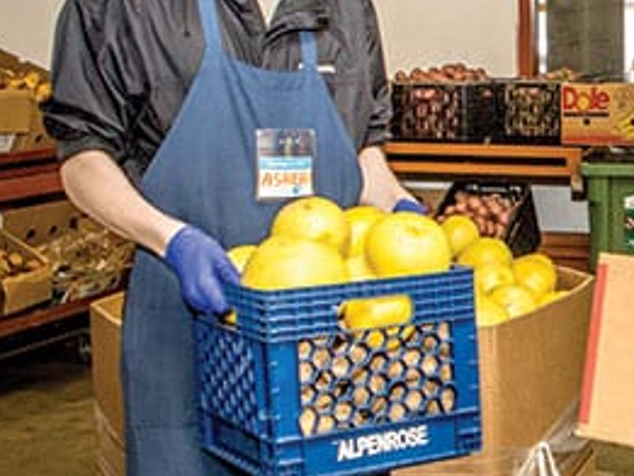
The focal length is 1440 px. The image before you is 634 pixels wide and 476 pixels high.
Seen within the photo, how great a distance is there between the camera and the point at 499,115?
7.19m

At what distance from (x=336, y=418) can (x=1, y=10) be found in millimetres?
6774

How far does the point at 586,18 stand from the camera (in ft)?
27.7

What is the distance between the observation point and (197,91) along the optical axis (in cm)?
221

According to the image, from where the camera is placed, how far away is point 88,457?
5395mm

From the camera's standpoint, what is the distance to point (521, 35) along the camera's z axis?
7.78 meters

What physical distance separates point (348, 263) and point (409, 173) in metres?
5.46

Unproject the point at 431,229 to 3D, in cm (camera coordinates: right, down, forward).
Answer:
(17, -1, 213)

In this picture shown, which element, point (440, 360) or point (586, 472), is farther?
point (586, 472)

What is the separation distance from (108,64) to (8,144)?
440 cm

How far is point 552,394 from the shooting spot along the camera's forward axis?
351 cm

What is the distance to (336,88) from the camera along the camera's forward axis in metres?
2.38

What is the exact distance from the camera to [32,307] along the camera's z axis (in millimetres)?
6434

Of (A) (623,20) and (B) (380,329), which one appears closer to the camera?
(B) (380,329)

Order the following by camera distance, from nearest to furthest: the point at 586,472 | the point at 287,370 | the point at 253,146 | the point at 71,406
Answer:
1. the point at 287,370
2. the point at 253,146
3. the point at 586,472
4. the point at 71,406

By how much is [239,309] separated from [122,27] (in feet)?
1.73

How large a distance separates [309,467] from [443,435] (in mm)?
211

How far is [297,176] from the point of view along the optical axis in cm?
229

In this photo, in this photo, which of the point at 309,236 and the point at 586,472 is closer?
the point at 309,236

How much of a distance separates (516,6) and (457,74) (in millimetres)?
606

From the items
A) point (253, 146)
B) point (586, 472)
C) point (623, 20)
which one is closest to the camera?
point (253, 146)

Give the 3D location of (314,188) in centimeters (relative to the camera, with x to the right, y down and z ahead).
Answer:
(0, -8, 232)

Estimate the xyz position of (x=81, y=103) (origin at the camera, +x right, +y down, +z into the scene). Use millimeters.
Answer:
(-339, -199, 2203)
